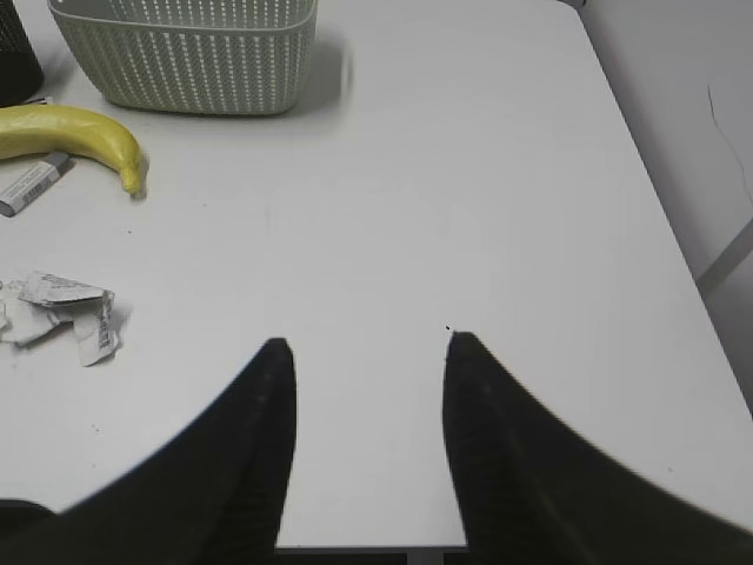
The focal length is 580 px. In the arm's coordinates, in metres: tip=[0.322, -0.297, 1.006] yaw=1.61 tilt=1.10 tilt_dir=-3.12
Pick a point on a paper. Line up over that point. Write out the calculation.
Paper: pixel (59, 312)
Going straight down, the gripper lands: below the image
Offset right in the image ≈ -0.190 m
Offset up in the image ≈ 0.155 m
Image right, in the arm's axes = (cos(yaw), sin(yaw)) = (cos(1.61), sin(1.61)) = (-0.039, 0.999)
Image up, in the arm's axes = (-sin(yaw), cos(yaw)) = (-0.999, -0.039)
Move = offset right × image right + offset up × image up = -0.190 × (-0.039, 0.999) + 0.155 × (-0.999, -0.039) = (-0.147, -0.196) m
Target = tip + move = (0.322, -0.297) + (-0.147, -0.196) = (0.175, -0.493) m
Distance to move = √((-0.147)² + (-0.196)²) = 0.245 m
Lined up before moving (within 0.02 m)? 0.245 ≥ 0.02, so no
